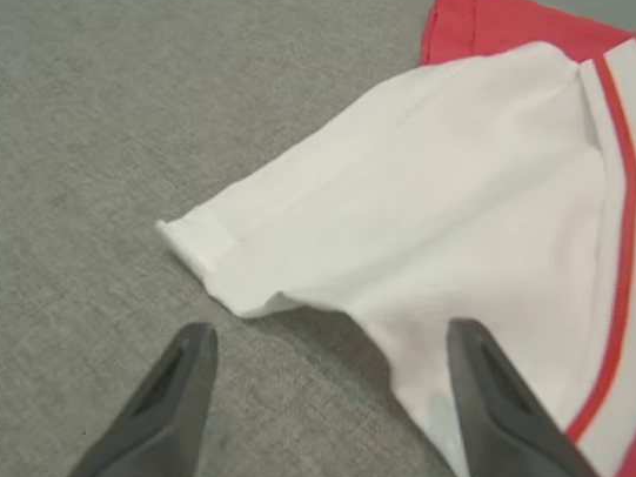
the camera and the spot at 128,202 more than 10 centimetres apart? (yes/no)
yes
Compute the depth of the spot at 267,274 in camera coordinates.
approx. 13.9 centimetres
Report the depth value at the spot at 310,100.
approx. 19.8 centimetres
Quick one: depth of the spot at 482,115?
approx. 16.3 centimetres
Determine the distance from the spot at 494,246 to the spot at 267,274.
approx. 5.3 centimetres
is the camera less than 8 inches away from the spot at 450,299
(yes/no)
yes
